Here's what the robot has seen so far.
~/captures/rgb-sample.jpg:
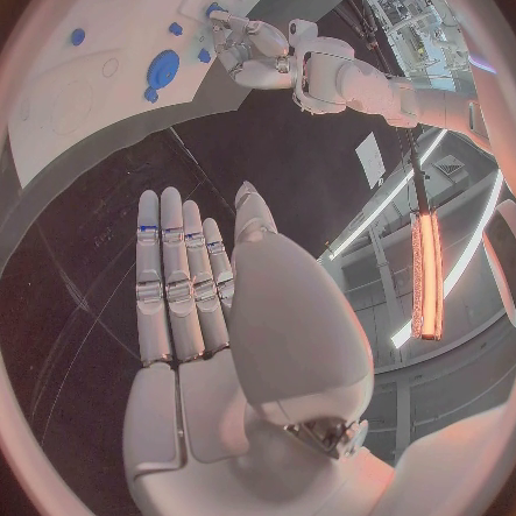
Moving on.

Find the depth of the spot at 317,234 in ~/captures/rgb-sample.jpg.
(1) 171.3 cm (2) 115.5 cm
2
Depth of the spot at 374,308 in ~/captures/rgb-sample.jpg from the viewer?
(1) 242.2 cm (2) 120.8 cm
1
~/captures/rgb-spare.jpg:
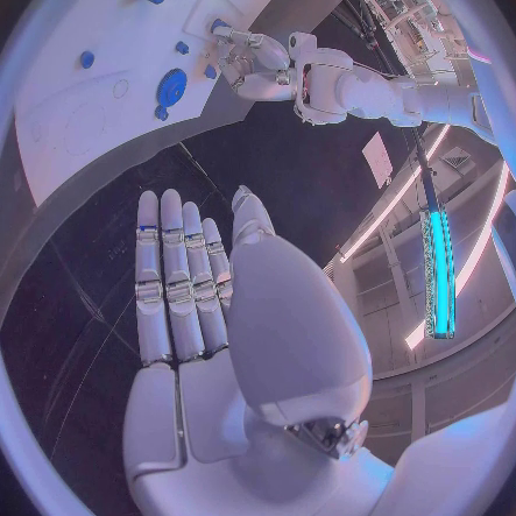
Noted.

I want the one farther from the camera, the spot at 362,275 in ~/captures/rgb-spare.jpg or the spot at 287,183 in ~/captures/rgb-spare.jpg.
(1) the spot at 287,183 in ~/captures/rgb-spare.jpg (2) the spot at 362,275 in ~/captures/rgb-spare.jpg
2
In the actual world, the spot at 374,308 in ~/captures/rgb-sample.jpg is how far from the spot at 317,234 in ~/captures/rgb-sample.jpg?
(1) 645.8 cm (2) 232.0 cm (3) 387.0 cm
2
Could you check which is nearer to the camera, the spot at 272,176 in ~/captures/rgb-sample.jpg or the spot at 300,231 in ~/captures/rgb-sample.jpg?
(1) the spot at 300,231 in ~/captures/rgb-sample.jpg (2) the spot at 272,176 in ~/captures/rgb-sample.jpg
2
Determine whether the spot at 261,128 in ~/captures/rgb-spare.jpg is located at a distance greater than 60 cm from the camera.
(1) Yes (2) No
1
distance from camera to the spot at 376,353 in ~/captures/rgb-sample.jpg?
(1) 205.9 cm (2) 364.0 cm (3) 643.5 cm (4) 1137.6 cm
1
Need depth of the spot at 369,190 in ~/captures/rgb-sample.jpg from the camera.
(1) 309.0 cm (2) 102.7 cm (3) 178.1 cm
2
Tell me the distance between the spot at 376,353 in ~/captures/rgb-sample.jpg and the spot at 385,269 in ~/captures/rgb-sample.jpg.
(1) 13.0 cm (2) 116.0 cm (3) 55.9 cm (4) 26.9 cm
2
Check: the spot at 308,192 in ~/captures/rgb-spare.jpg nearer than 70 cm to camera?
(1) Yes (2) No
2
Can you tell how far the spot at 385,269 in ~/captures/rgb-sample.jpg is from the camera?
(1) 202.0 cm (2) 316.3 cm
1
